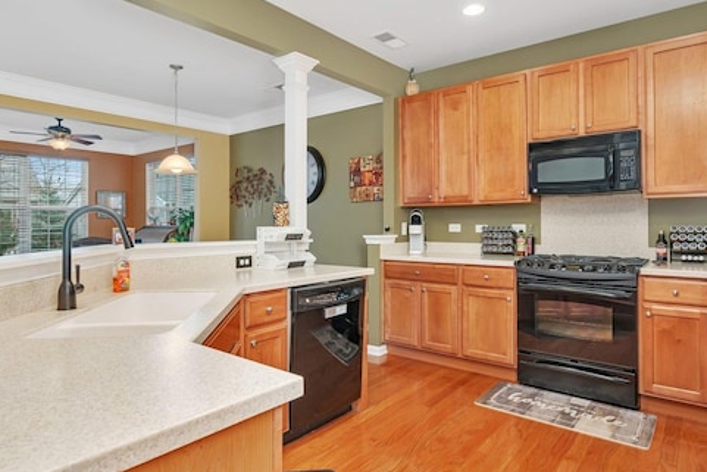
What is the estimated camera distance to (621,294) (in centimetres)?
275

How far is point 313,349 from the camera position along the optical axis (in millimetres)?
2485

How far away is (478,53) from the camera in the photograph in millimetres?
3760

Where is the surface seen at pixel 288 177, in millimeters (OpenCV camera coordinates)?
(-477, -439, 3237)

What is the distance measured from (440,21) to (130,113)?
3.97 meters

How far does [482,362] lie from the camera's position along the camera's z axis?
3.42 meters

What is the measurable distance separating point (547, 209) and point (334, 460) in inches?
101

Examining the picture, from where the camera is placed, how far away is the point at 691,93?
9.03ft

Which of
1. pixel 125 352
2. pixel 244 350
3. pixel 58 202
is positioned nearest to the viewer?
pixel 125 352

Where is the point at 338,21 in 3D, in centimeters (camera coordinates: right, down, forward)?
(-11, -158, 316)

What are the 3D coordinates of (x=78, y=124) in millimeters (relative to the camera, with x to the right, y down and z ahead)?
(-4028, -1647, 6423)

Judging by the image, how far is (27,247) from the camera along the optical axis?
701cm

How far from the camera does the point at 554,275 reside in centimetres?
300

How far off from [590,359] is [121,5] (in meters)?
3.93

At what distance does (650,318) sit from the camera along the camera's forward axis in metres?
2.71

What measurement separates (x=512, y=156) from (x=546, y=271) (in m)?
0.99

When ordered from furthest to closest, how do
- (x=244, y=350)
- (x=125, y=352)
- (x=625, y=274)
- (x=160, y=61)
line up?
(x=160, y=61)
(x=625, y=274)
(x=244, y=350)
(x=125, y=352)

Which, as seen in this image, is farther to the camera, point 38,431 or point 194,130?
point 194,130

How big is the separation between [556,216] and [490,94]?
1141 mm

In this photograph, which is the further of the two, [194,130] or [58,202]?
[58,202]

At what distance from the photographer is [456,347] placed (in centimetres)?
351

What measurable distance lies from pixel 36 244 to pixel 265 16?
6320 millimetres

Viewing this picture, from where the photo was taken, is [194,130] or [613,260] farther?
[194,130]
